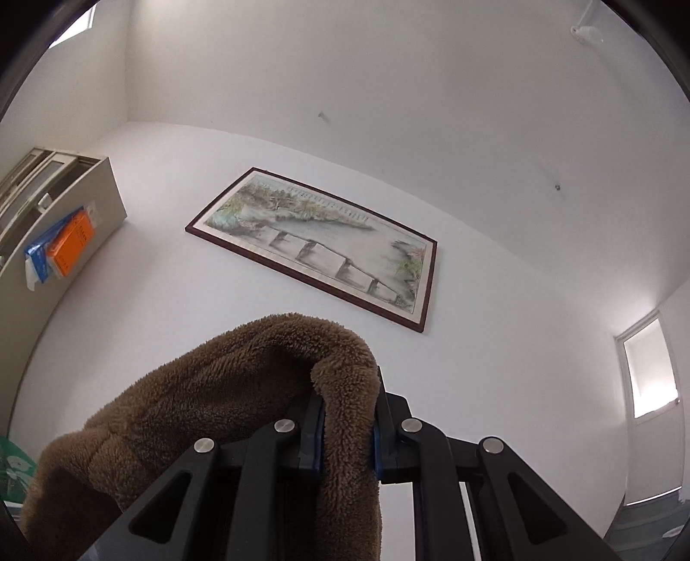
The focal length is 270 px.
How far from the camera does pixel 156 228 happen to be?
101.2cm

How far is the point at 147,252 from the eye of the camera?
93.6 cm

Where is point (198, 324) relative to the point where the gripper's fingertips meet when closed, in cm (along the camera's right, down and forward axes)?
(-53.5, 5.1, 72.7)

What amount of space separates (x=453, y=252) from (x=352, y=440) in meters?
1.556

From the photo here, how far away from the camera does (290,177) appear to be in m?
1.438

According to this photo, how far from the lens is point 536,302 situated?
1485mm

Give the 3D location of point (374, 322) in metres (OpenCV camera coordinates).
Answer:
(0.113, 0.087, 1.071)

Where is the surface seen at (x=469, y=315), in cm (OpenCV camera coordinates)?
(61.4, 7.4, 124.3)

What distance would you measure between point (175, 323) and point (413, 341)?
3.066 feet

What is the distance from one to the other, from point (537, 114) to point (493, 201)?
0.682 m

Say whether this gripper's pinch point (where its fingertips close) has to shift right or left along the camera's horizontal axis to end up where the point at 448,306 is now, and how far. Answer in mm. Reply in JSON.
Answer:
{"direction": "right", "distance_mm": 488}

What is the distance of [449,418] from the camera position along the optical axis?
0.936 m

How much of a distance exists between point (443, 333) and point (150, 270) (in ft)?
4.299

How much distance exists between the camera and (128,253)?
0.901 metres

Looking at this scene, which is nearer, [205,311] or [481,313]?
[205,311]

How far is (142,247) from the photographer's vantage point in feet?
3.090

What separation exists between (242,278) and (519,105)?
1661 mm

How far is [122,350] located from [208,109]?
1845 millimetres

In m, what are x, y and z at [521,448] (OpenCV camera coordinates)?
(0.829, 0.702, 0.923)

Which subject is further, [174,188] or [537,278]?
[537,278]

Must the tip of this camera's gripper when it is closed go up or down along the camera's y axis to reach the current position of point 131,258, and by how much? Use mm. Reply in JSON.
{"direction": "up", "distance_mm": 222}

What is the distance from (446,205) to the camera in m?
1.624

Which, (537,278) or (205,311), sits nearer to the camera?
(205,311)

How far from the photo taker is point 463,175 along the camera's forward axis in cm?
141.8

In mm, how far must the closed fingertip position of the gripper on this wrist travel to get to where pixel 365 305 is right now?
973
